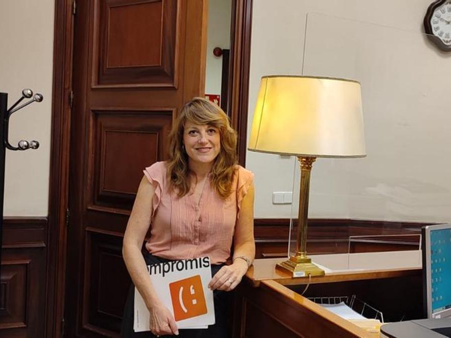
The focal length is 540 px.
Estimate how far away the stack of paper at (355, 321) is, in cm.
171.4
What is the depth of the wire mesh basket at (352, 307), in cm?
197.1
